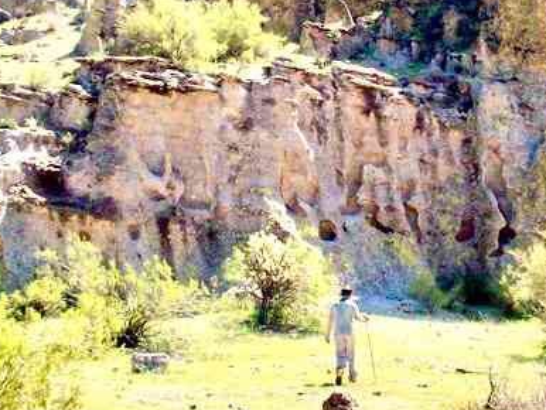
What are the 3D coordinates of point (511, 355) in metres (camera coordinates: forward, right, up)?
(18.13, 5.06, -3.20)

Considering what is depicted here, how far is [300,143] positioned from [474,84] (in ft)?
24.7

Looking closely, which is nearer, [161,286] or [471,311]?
[161,286]

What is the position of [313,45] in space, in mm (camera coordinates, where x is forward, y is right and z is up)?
(30579, 1448, 5615)

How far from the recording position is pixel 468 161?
28833 mm

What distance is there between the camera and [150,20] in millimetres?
26583

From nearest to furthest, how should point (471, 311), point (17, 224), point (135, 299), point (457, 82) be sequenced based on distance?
point (135, 299) → point (17, 224) → point (471, 311) → point (457, 82)

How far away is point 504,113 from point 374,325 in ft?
37.1

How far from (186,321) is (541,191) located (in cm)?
1331

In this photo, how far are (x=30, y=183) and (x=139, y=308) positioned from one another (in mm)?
6005

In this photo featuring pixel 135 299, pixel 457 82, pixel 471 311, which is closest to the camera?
pixel 135 299

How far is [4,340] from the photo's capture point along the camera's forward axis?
8.02m

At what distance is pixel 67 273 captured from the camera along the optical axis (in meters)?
21.1

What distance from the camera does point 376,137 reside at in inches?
1108

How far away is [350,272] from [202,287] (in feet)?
19.5

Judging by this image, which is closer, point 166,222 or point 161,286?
point 161,286

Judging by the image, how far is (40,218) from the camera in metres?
21.8

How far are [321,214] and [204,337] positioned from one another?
8.42 meters

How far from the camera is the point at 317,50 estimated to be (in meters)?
30.5

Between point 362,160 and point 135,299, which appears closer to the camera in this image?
point 135,299

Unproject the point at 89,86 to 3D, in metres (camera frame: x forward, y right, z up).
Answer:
(24.82, -5.09, 3.31)

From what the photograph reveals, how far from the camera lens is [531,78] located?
29.5 metres

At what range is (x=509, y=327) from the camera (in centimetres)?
2342
